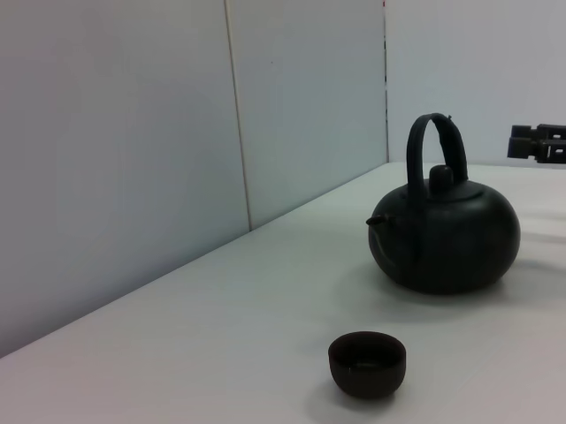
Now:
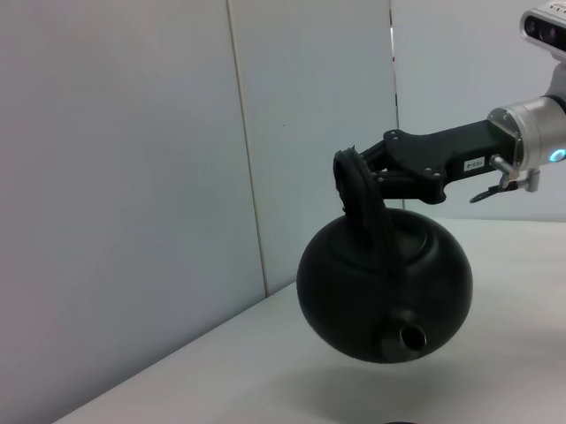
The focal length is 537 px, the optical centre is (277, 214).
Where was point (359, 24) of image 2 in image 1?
out of view
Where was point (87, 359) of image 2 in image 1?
[79, 277]
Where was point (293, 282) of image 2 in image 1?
[277, 219]
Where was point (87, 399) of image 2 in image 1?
[78, 314]
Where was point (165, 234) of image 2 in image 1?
[154, 164]
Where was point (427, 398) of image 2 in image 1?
[392, 319]
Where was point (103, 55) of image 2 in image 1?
out of view
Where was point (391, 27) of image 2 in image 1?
out of view
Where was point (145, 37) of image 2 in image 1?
out of view
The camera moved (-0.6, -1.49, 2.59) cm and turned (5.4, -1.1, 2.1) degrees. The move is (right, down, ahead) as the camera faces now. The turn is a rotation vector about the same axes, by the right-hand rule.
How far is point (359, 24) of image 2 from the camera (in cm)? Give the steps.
Match in image 1: out of view, so can't triangulate
Depth ≈ 82.7 cm
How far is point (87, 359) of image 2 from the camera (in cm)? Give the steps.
Match in image 1: (79, 277)
Lens distortion: small
With the camera's turn undone = (79, 277) rotated by (-5.4, 1.1, -2.1) degrees = (91, 336)
Parallax in y = 336 − 359 = -23 px
Pixels from centre = 336 − 214 = 122 px
Depth = (focal length × move down − pixels from centre × move ahead) / parallax = (537 × (-1.49) − 122 × 2.59) / (-23) = (-800.13 − 315.98) / (-23) = -1116.11 / (-23) = 48.5 cm
